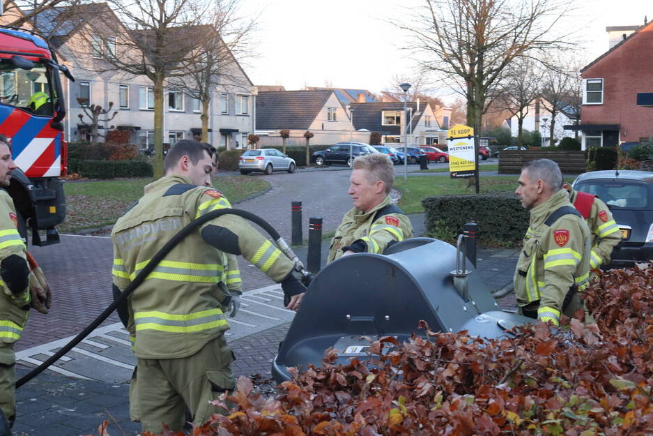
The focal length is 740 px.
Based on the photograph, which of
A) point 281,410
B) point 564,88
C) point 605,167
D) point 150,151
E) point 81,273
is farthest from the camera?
point 564,88

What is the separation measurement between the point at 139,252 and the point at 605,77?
44182 millimetres

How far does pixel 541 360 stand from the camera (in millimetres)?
2453

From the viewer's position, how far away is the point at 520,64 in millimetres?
41118

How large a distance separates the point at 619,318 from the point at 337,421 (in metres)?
2.35

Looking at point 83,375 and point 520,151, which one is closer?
point 83,375

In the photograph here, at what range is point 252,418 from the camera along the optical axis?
2007 millimetres

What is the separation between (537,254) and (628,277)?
0.96 metres

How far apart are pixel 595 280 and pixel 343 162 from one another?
40.6m

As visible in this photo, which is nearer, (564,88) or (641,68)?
(641,68)

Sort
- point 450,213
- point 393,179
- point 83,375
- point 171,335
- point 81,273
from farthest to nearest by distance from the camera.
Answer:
point 450,213 → point 81,273 → point 83,375 → point 393,179 → point 171,335

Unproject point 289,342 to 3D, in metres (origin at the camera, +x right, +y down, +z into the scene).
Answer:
(-0.17, 0.56, 3.35)

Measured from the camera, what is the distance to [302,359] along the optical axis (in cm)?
323

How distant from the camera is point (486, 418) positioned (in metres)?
1.99

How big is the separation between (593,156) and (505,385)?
3364 cm

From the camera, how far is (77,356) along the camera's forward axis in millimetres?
6628

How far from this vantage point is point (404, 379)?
2.45 m

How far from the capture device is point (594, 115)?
43.8 metres

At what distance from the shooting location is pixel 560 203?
4.05 metres

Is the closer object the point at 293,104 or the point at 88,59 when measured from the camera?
the point at 88,59

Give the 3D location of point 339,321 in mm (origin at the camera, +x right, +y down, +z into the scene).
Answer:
(54, 444, 3199)

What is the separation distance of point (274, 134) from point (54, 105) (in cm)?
4966

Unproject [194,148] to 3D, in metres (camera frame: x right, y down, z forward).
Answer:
(-0.62, -0.32, 3.48)
